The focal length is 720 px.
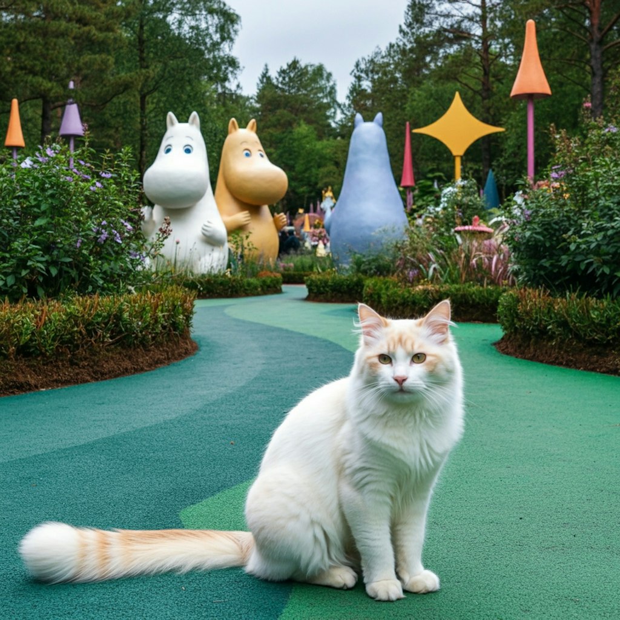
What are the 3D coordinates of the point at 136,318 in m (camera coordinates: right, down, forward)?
(-1.54, 0.07, 6.38)

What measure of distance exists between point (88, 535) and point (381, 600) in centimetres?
90

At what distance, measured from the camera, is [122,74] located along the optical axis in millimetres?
24328

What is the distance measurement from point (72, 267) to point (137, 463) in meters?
3.51

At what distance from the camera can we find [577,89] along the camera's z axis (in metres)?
25.7

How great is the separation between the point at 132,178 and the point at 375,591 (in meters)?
6.25

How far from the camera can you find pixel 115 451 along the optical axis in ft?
13.0

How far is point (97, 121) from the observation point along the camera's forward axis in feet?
89.4

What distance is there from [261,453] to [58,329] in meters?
2.46

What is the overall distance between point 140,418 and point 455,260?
22.6 feet

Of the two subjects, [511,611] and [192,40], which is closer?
[511,611]

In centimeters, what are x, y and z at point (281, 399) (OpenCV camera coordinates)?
(-21, 66, 533)

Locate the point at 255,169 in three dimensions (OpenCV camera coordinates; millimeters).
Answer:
(-1255, -3223, 16500)

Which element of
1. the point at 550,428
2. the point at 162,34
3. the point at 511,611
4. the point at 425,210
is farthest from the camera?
the point at 162,34

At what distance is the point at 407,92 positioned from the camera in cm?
3875

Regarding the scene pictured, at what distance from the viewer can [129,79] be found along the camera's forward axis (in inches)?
917

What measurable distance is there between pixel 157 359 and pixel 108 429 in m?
2.27

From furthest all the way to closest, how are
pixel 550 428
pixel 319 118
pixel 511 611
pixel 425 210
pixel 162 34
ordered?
pixel 319 118 → pixel 162 34 → pixel 425 210 → pixel 550 428 → pixel 511 611

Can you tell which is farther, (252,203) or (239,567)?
(252,203)

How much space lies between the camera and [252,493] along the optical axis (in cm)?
221

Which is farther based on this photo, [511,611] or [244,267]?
[244,267]

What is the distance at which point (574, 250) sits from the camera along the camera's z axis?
6801 mm

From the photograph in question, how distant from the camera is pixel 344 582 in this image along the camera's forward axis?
223 cm
